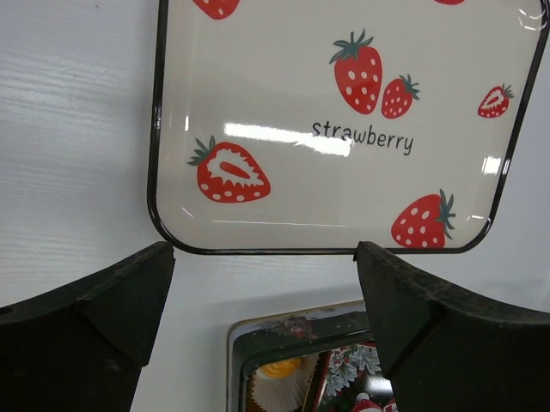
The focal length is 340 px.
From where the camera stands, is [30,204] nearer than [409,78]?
Yes

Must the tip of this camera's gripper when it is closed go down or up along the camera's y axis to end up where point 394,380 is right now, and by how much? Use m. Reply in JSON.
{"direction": "down", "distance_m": 0.038}

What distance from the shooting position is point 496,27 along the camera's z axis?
0.313 metres

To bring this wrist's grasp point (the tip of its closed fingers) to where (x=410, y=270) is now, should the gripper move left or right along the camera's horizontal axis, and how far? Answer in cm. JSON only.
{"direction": "right", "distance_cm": 4.7}

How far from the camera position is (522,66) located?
333mm

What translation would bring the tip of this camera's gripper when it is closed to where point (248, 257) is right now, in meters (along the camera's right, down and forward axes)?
(-0.018, 0.023, 0.133)

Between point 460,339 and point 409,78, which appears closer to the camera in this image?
point 460,339

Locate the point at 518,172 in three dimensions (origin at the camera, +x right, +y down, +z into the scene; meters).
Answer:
(0.274, -0.044, 0.378)

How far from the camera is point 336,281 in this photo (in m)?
0.323

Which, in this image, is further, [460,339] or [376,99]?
[376,99]

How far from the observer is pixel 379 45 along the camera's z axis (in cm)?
27.5

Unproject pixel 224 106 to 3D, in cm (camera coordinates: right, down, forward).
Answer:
(-3.8, -7.6, 24.2)

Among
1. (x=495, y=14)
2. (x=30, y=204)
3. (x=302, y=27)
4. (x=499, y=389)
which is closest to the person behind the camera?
(x=499, y=389)

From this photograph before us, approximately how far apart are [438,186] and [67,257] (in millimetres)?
332

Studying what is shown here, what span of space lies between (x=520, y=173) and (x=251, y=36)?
13.36 inches

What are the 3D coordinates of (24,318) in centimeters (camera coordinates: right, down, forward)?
(-5.0, 2.1, 6.5)

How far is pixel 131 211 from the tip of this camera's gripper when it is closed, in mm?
134

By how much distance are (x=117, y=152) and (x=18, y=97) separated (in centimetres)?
6.1

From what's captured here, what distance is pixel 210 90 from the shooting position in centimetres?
23.6

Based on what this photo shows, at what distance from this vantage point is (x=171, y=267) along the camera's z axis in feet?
0.489

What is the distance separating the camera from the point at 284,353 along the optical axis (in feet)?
0.857

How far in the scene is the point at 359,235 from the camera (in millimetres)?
317

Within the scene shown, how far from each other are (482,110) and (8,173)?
0.402m

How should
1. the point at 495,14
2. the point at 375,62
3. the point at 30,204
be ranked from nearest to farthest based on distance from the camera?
1. the point at 30,204
2. the point at 375,62
3. the point at 495,14

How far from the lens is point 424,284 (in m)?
0.093

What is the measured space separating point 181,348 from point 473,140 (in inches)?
13.52

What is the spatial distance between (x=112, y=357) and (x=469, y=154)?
1.188 ft
